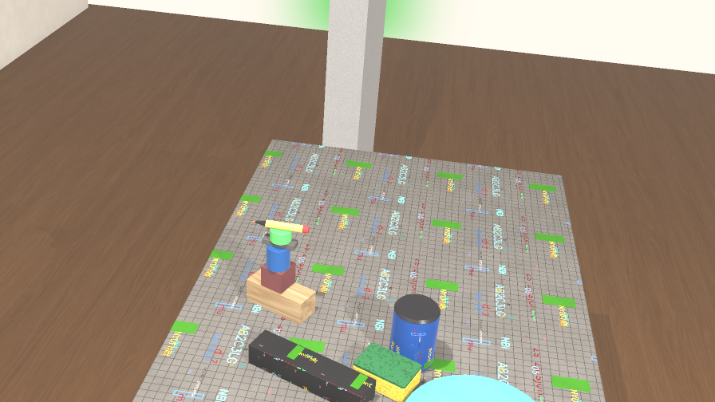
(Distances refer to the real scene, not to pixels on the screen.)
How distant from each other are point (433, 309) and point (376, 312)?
18.1cm

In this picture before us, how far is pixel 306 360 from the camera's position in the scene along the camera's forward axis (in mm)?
1191

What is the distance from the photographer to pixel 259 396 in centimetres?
117.1

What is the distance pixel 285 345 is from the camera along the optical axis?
1.216 metres

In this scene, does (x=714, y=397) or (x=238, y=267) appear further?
(x=714, y=397)

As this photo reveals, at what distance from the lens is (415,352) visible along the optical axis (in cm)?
120.9

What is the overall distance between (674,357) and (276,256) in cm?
179.3

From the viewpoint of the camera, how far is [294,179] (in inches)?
69.07

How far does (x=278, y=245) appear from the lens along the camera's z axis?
1.286 m

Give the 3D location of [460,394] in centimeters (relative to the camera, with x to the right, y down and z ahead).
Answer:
(16.0, 30.0, 119.1)

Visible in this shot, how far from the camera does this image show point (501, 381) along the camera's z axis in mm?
1235

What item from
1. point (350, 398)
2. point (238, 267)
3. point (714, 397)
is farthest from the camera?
point (714, 397)

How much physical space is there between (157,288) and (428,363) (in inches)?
65.17

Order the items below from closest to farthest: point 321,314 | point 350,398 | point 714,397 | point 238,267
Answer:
point 350,398 → point 321,314 → point 238,267 → point 714,397

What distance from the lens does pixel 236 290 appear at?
1389 millimetres

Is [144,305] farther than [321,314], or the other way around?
[144,305]

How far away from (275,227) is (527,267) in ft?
1.758

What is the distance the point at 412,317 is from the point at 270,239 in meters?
0.277

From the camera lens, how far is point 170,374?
3.931 feet

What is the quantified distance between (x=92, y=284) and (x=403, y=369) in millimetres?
1785

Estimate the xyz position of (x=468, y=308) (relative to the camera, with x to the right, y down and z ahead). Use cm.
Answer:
(20.2, 19.5, 139.2)

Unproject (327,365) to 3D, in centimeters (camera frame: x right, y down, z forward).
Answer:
(-4.6, 25.4, 118.4)
